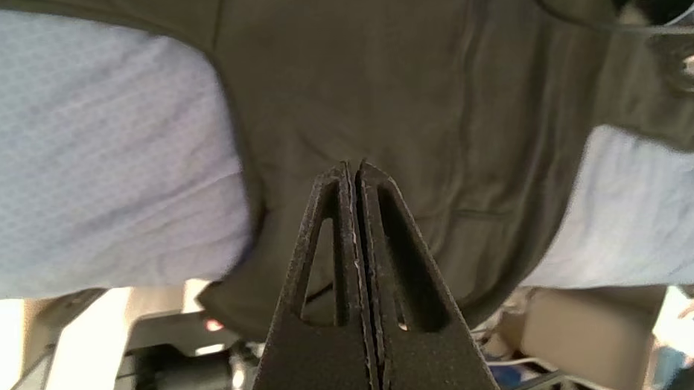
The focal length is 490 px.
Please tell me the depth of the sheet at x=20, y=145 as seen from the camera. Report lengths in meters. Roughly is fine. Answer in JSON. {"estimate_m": 0.27}
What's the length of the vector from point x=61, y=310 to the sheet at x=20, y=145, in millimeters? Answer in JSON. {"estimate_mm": 497}
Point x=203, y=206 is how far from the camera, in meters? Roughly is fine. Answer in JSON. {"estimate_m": 0.36}
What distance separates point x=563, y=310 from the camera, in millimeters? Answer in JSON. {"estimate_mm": 1356}
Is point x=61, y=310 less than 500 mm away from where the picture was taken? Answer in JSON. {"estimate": false}
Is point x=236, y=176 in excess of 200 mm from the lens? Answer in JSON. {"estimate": true}
